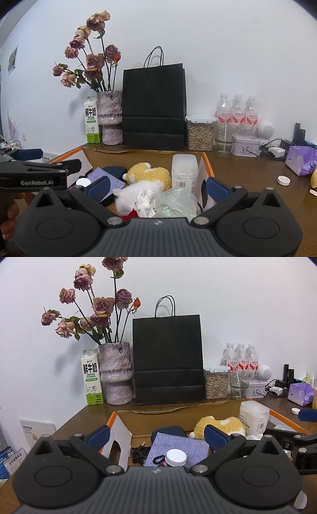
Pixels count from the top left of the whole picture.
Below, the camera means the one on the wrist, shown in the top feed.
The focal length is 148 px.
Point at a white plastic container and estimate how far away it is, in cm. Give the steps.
Pixel: (184, 170)
Edge pixels: (171, 172), (197, 173)
Apparent size = √((197 - 171)² + (173 - 172)²) = 26 px
Actual size ≈ 4.4 cm
Depth = focal length · actual size / apparent size = 148 · 4.4 / 26 = 25.0 cm
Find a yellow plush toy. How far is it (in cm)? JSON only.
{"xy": [148, 175], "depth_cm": 26.7}
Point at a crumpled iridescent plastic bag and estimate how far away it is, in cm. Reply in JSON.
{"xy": [178, 203], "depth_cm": 16.2}
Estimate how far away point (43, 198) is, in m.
0.06
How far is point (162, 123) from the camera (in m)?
0.56
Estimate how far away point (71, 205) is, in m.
0.07
